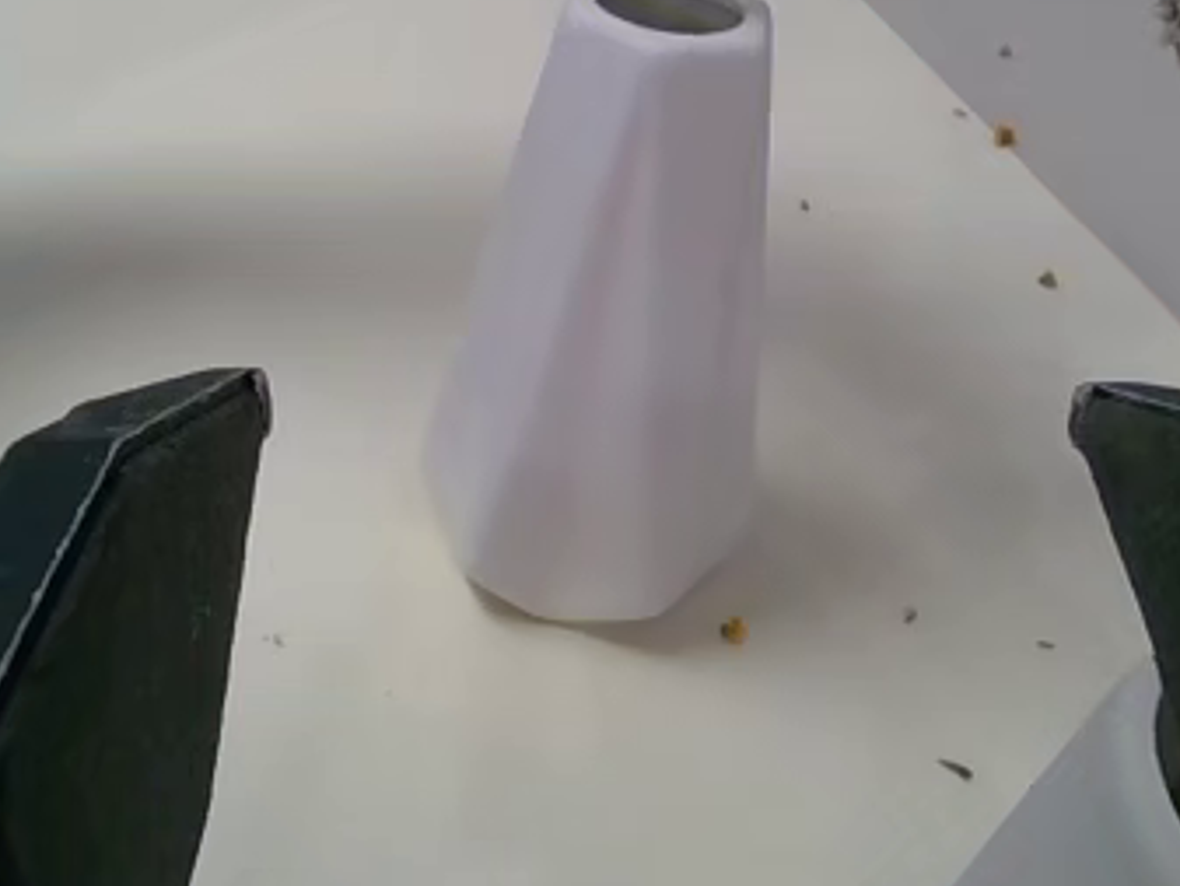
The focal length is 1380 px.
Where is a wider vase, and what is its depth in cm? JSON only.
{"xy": [593, 421], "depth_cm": 29.4}
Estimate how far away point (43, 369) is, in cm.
38.7
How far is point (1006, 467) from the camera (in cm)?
41.1
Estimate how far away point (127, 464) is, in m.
0.08
